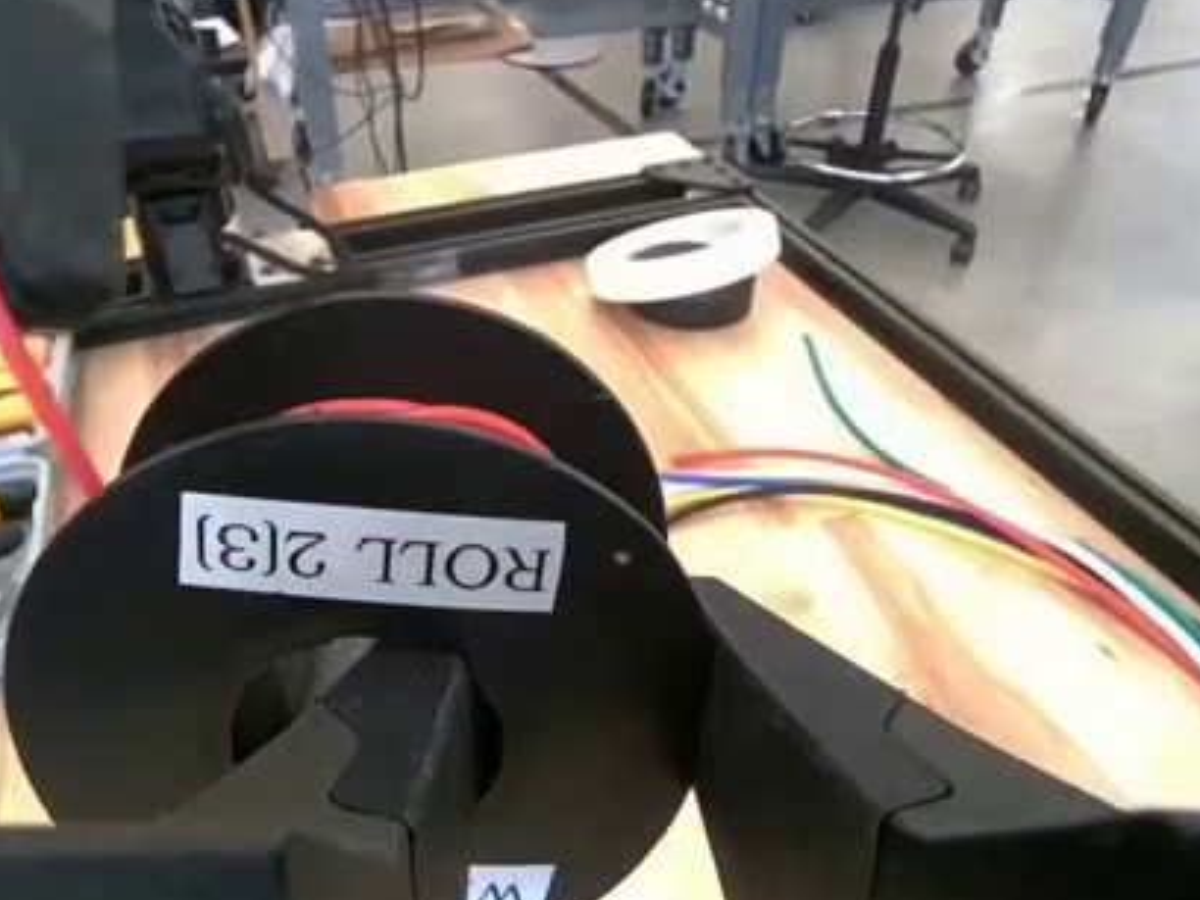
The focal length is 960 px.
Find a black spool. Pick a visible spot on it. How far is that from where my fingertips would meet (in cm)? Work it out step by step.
Where the fingertips would meet: at (589, 623), depth ≈ 10.9 cm
Black spool: at (348, 569), depth ≈ 8.3 cm
Ahead = object depth − fingertip depth = 8.3 − 10.9 = -2.6 cm
Right of the fingertips ≈ -2.3 cm
Down from the fingertips ≈ -0.9 cm
Distance = √(ahead² + right² + down²) = √((-2.6)² + (-2.3)² + (-0.9)²) = 3.6 cm
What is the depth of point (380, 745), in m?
0.066
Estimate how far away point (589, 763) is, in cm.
9.2
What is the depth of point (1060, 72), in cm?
332.5
